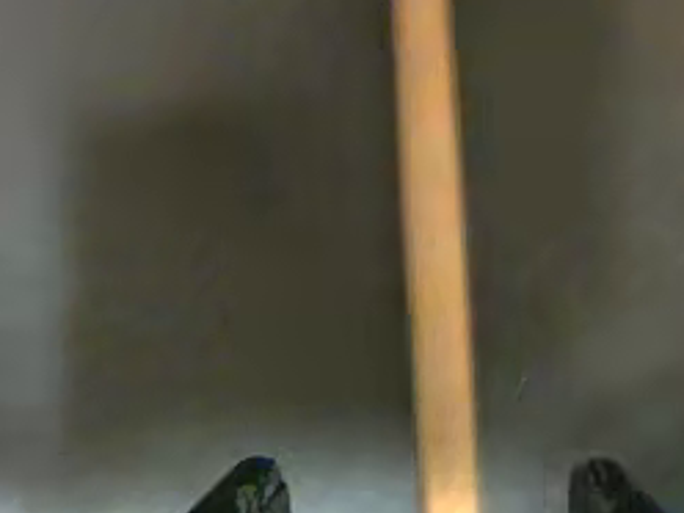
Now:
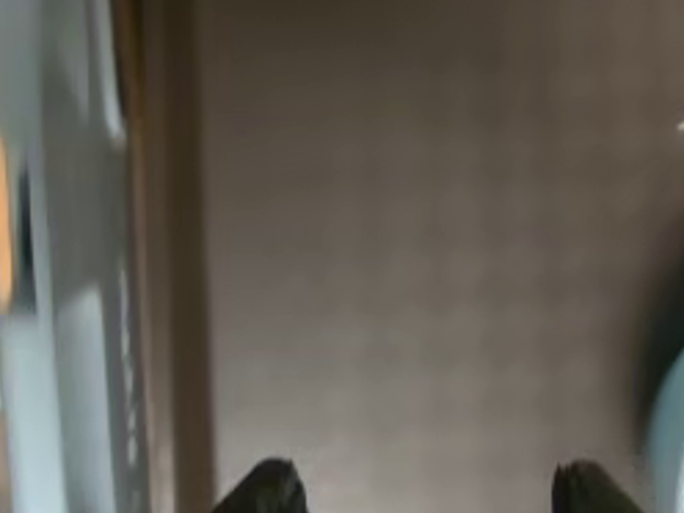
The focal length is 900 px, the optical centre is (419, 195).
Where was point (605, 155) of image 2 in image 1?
[578, 389]
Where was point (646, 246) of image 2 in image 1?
out of view
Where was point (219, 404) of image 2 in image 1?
out of view
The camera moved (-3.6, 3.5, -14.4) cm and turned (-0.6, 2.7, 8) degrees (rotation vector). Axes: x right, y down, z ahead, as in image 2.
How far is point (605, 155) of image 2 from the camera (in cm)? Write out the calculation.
Match in image 1: (578, 389)
Lens distortion: small
Corrected for the turn = (578, 389) rotated by (0.6, -2.7, -8) degrees = (559, 357)
Disparity in y = 357 - 155 = 202 px
Pixels from centre = 357 - 195 = 162 px
Depth = (focal length * move down - pixels from centre * move ahead) / disparity = (900 * 3.5 - 162 * (-14.4)) / 202 = (3150 - (-2332.8)) / 202 = 5482.8 / 202 = 27.1 cm
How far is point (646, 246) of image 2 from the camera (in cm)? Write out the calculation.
Match in image 1: out of view, so can't triangulate
Depth: about 27.4 cm
